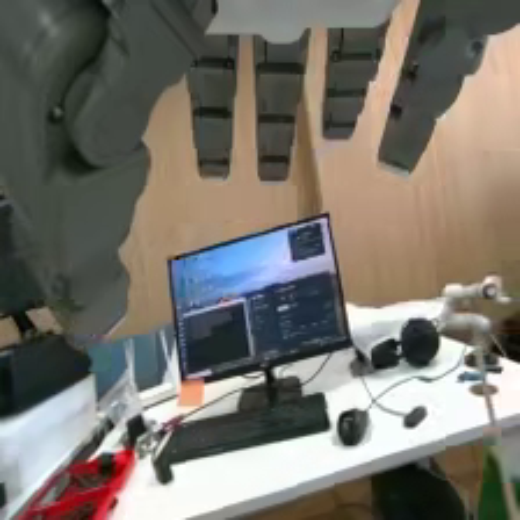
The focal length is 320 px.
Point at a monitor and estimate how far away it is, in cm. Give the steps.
Pixel: (272, 298)
Edges: (174, 316), (340, 283)
Size in the image = √((340 - 174)² + (316 - 283)²) = 169 px
Real size ≈ 53.0 cm
Depth = focal length × real size / size in the image = 320 × 53.0 / 169 = 100.4 cm
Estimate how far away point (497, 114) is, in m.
2.715
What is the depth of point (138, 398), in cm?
105.4
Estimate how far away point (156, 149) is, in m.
2.747
